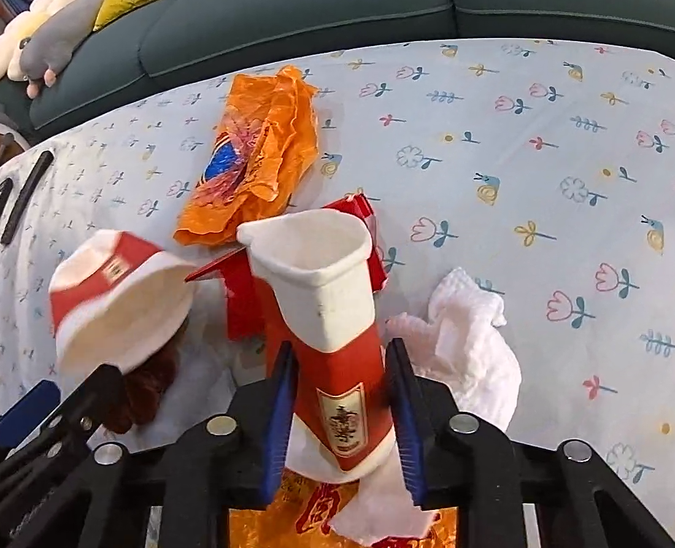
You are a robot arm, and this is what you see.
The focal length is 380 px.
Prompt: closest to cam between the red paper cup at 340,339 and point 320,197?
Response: The red paper cup at 340,339, I think.

